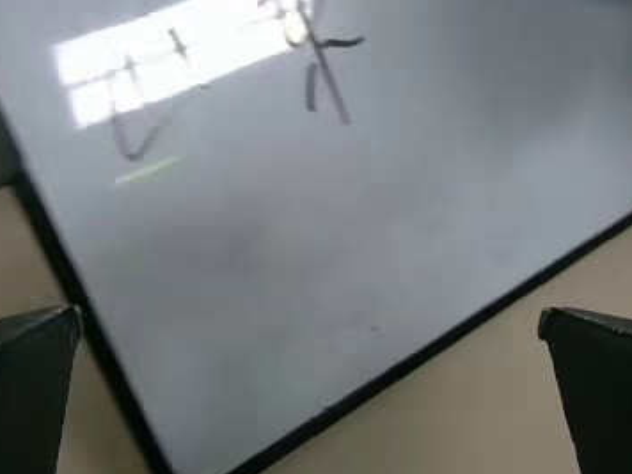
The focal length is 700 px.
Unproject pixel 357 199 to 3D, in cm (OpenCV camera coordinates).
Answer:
(1.1, -1.0, 20.1)

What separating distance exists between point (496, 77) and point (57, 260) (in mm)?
146

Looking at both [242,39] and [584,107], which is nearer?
[242,39]

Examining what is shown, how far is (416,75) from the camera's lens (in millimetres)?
213

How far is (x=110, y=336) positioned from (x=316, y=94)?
86 mm

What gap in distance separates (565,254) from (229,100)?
0.13 m

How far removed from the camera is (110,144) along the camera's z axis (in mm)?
168

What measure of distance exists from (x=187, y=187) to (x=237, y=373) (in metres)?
0.05

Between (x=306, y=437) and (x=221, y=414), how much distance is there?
0.03m

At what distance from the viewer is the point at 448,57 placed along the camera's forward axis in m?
0.22

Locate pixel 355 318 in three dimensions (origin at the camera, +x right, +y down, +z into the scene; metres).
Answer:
(0.011, 0.023, 0.199)

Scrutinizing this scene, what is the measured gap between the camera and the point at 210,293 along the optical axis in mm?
178

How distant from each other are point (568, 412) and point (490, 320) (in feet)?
0.45

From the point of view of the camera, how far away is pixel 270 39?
7.46 inches

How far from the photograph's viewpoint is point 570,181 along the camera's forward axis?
24.3 centimetres

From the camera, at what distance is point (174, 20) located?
17.7 cm

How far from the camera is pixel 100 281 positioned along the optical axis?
0.17 metres

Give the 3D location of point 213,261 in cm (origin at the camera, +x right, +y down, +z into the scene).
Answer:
(-2.6, 0.7, 17.9)

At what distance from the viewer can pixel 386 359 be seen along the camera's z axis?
0.669ft

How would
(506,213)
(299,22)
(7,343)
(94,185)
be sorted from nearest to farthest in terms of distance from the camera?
(7,343) < (94,185) < (299,22) < (506,213)

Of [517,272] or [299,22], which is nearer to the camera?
[299,22]

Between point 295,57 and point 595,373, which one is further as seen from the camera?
point 295,57

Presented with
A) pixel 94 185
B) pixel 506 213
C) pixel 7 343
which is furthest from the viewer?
pixel 506 213
